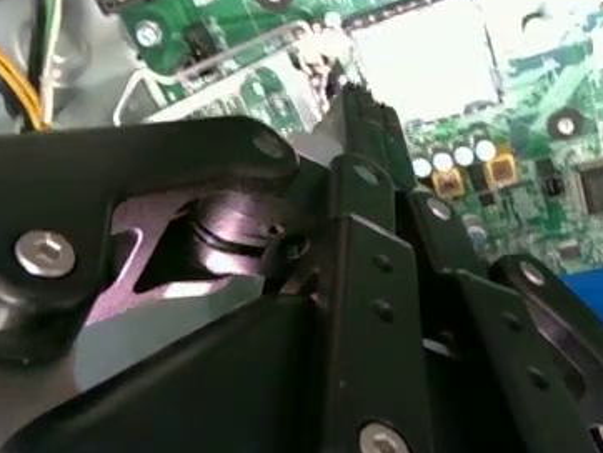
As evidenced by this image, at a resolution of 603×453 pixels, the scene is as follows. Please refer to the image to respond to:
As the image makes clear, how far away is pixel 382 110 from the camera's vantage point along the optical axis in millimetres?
160

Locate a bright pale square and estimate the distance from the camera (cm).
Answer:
(422, 55), 20.1 cm

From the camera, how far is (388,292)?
0.089 metres

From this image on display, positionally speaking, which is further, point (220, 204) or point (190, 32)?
point (190, 32)

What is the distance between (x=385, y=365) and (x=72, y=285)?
0.036m

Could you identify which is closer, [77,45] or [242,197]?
[242,197]

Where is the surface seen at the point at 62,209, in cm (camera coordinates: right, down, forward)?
(-2.9, -0.2, 8.0)

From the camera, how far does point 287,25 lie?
8.03 inches

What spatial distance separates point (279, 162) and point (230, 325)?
0.126 ft

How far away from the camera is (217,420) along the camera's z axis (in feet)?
0.225

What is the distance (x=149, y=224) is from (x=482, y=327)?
50 millimetres

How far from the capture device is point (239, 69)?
0.707 ft

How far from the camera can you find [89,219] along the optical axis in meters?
0.081

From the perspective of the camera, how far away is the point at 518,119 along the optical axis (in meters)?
0.218

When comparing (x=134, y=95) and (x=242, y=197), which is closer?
(x=242, y=197)

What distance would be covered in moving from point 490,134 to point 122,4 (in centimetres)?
12.6

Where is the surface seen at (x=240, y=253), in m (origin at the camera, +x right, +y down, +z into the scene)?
(-0.010, 0.005, 0.114)

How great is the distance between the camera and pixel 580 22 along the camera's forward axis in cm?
19.6
